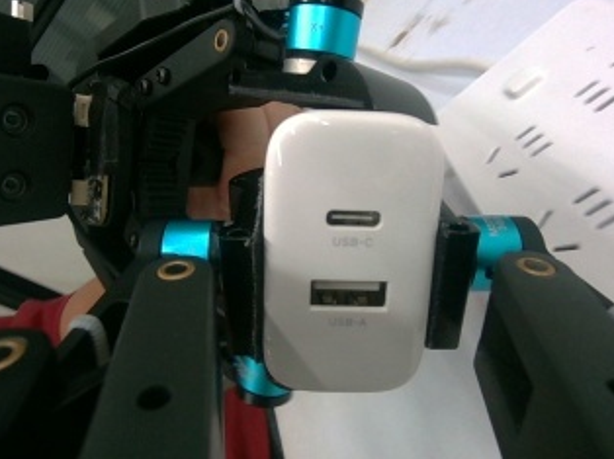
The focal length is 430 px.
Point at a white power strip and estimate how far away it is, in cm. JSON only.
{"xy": [575, 131], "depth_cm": 15.2}
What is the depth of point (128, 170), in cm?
13.8
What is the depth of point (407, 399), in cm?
17.9
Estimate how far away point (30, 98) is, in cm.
13.0
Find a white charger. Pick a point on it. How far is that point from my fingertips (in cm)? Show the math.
Where the fingertips would meet: pixel (330, 249), depth ≈ 11.2 cm
White charger: pixel (356, 161), depth ≈ 8.1 cm
Forward = object depth − fingertip depth = 8.1 − 11.2 = -3.1 cm
Right of the fingertips ≈ 0.3 cm
Down from the fingertips ≈ -1.9 cm
Distance = √(forward² + right² + down²) = √((-3.1)² + 0.3² + (-1.9)²) = 3.6 cm
